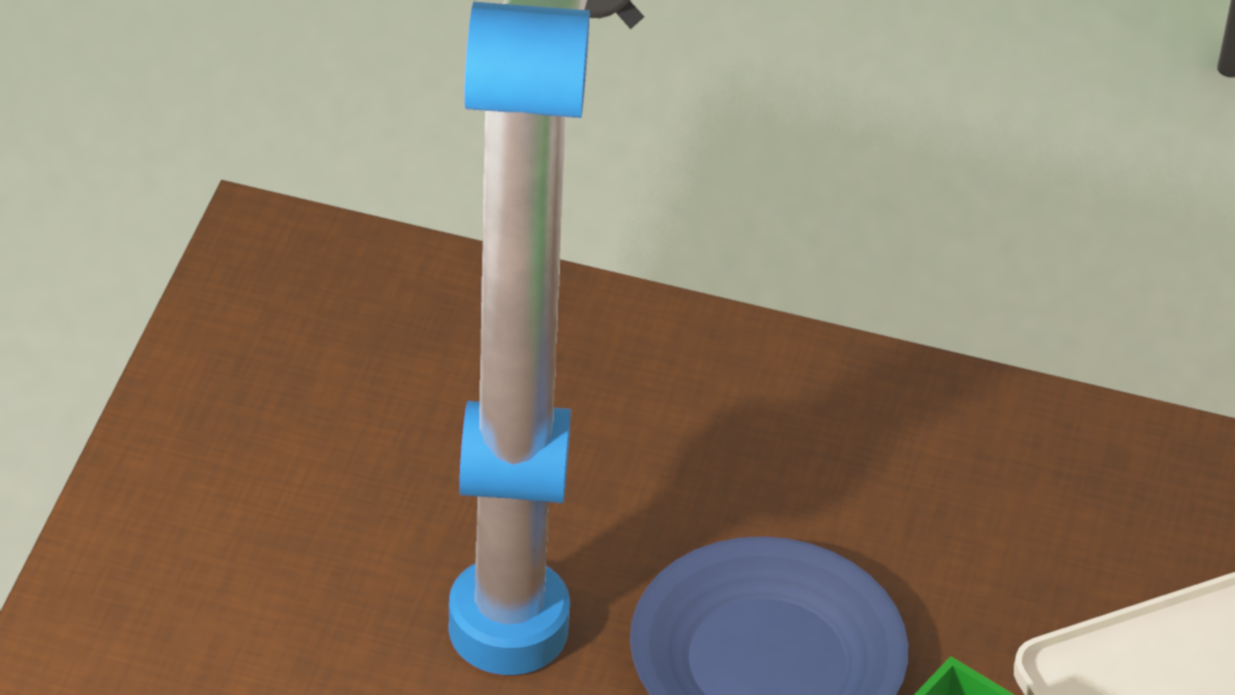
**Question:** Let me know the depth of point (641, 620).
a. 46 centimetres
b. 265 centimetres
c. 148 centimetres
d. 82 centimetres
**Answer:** b

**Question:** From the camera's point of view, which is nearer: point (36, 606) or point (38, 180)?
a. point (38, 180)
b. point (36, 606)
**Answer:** b

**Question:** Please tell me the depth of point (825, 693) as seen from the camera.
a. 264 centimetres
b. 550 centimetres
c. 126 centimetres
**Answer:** a

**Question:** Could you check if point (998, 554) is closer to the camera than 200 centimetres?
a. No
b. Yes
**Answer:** a

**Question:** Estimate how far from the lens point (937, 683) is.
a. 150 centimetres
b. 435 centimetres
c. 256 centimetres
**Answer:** c

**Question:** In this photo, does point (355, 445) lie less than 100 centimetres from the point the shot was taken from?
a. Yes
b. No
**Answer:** b

